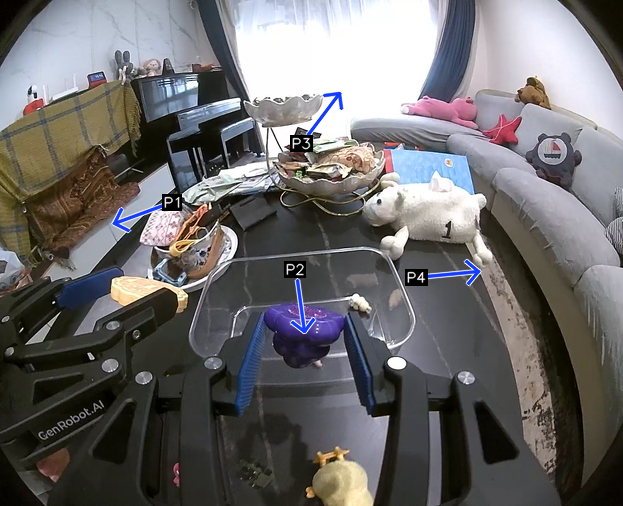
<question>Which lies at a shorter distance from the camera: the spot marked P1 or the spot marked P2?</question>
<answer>spot marked P2</answer>
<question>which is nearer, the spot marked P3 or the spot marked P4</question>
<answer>spot marked P4</answer>
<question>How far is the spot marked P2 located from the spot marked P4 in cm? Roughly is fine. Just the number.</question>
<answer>43</answer>
